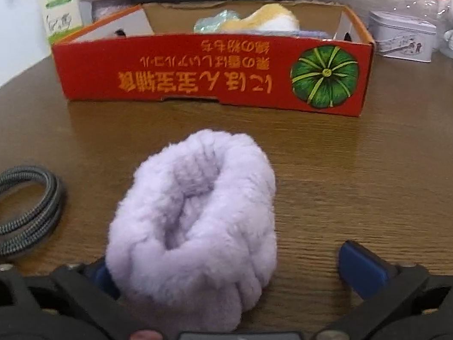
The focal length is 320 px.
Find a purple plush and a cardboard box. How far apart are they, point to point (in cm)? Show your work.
Purple plush: pixel (191, 254), depth ≈ 9.3 cm
Cardboard box: pixel (143, 51), depth ≈ 27.4 cm
Gap across the image ≈ 15.6 cm
Depth gap = 27.4 - 9.3 = 18.1 cm
Distance = √(gap across the image² + depth gap²) = √(15.6² + 18.1²) = 23.9 cm
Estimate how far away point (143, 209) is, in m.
0.116
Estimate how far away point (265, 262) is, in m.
0.109
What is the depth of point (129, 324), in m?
0.060
